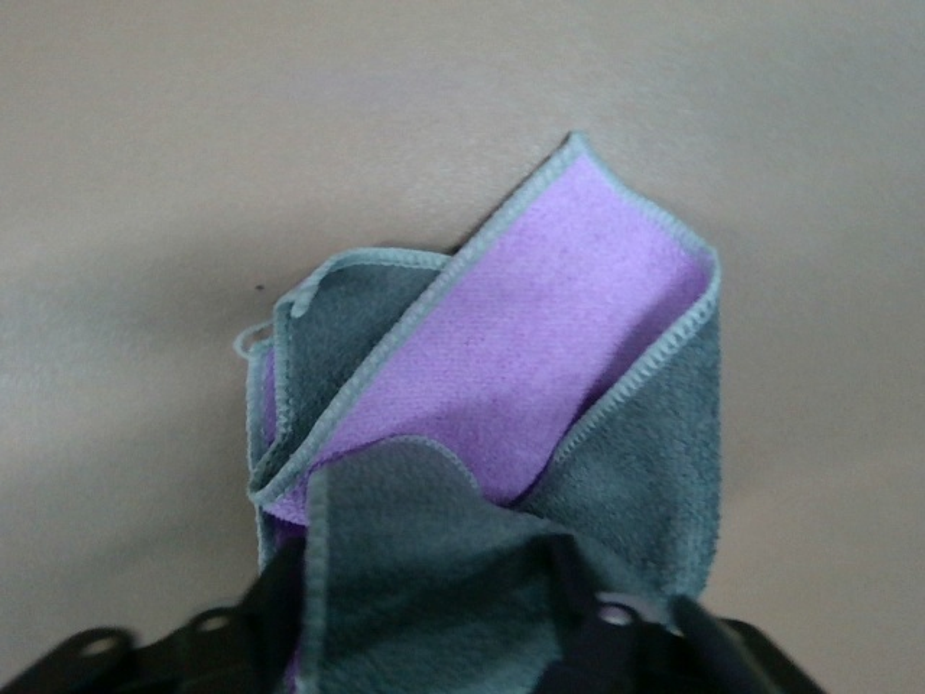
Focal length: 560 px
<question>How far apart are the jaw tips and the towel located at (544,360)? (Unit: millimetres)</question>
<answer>Distance is 66 millimetres.</answer>
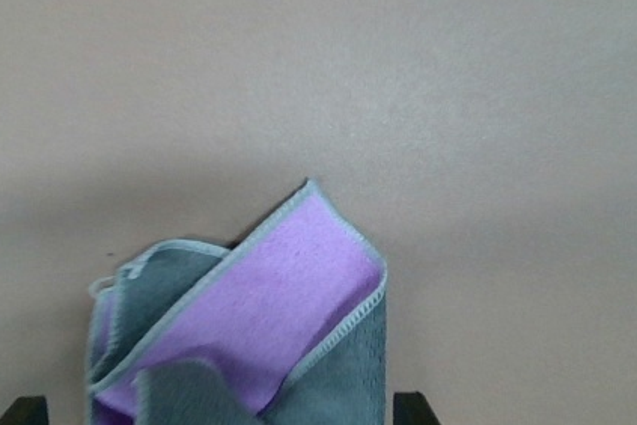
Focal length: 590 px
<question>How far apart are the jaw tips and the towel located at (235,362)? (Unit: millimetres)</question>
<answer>Distance is 120 millimetres.</answer>
